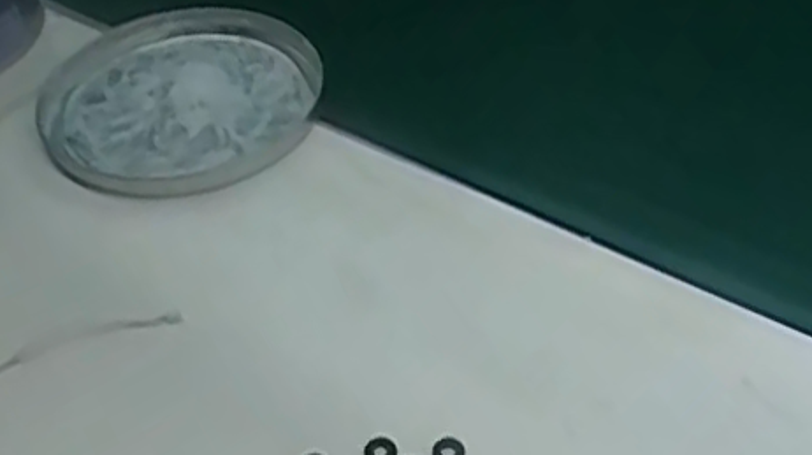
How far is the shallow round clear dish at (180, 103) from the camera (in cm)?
47.3
